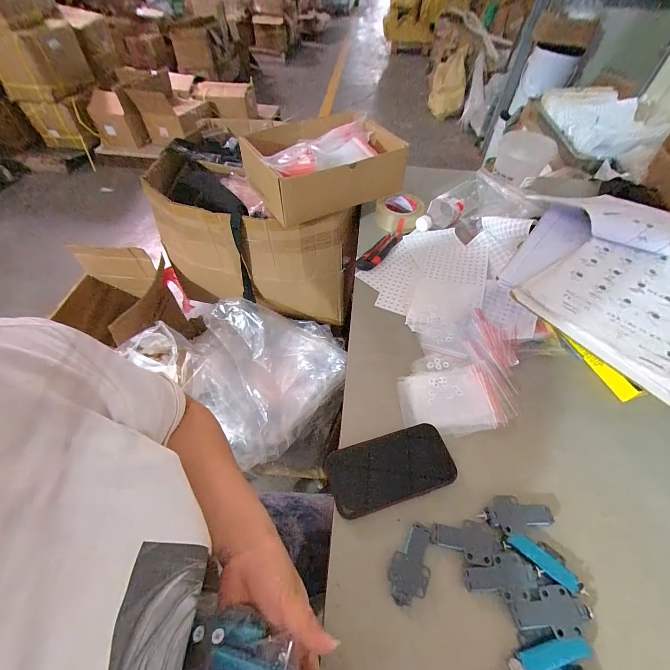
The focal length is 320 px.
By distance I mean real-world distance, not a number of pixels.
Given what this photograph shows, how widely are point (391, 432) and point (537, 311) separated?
26.9 centimetres

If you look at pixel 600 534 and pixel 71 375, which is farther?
pixel 600 534

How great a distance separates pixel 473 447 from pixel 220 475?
0.336 m

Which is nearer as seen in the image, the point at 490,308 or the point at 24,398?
the point at 24,398

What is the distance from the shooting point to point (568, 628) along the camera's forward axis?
0.326 meters

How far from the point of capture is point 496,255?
24.83 inches

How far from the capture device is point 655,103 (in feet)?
3.788

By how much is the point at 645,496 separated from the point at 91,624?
0.616 meters

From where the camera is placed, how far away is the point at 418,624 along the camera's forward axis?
332 mm

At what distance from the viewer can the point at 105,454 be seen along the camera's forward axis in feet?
0.738

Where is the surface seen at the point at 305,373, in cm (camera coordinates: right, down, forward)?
(-8.1, 10.7, 86.7)

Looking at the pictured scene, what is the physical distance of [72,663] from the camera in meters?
0.182

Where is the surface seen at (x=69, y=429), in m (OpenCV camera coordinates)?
(-0.175, 0.062, 0.208)

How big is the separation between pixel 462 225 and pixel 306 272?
0.408m

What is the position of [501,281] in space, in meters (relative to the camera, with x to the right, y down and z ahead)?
(0.260, -0.083, 0.493)

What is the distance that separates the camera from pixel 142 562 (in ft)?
0.753

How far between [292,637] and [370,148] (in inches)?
32.08

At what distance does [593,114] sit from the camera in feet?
3.791

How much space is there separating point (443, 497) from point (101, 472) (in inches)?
14.40

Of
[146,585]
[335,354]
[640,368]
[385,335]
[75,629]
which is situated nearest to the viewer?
[75,629]

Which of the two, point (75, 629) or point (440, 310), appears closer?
point (75, 629)

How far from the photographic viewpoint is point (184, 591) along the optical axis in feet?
0.824

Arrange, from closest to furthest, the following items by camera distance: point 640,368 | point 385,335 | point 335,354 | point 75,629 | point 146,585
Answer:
point 75,629 → point 146,585 → point 640,368 → point 385,335 → point 335,354
